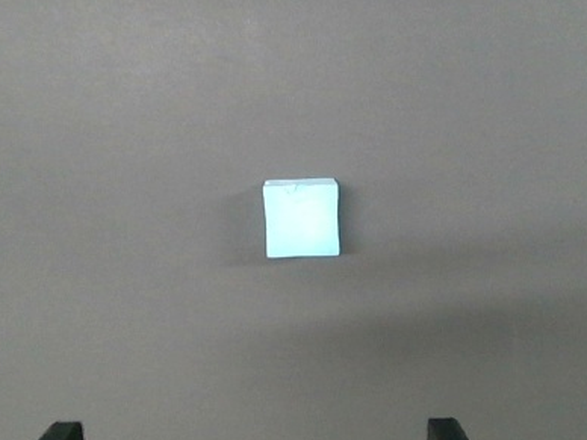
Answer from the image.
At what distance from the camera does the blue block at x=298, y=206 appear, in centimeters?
About 48.3 centimeters
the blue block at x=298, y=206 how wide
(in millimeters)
About 57 millimeters
